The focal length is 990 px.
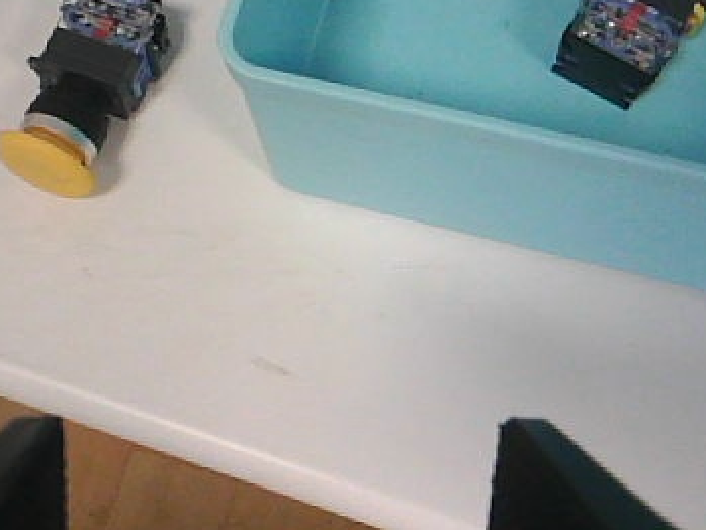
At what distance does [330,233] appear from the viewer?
14.56 inches

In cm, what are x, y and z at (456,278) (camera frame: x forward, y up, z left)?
(36.6, -0.5, -3.7)

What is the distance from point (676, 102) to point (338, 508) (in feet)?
0.641

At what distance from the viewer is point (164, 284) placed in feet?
1.186

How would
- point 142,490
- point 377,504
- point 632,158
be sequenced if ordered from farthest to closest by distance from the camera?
point 142,490, point 377,504, point 632,158

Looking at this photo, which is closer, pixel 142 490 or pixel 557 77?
pixel 557 77

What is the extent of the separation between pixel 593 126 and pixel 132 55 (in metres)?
0.173

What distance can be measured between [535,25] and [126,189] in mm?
170

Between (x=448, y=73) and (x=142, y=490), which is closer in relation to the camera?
(x=448, y=73)

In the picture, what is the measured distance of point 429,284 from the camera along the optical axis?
365 millimetres

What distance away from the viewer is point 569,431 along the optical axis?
0.350 meters

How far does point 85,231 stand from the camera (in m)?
0.367

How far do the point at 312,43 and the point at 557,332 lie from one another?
0.470 ft

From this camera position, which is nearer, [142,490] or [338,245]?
[338,245]

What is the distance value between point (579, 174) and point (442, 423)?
0.106m

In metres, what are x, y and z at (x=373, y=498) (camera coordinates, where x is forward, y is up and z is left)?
(0.341, -0.079, -0.007)

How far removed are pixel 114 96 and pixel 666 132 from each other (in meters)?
0.205

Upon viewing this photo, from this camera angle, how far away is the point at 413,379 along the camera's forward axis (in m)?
0.354

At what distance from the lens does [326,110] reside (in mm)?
288

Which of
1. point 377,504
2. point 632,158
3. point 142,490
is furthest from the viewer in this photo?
point 142,490

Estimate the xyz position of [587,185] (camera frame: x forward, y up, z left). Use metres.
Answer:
(0.296, 0.023, -0.068)

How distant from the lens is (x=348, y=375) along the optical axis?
35.3 cm

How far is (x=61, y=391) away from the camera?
349 millimetres
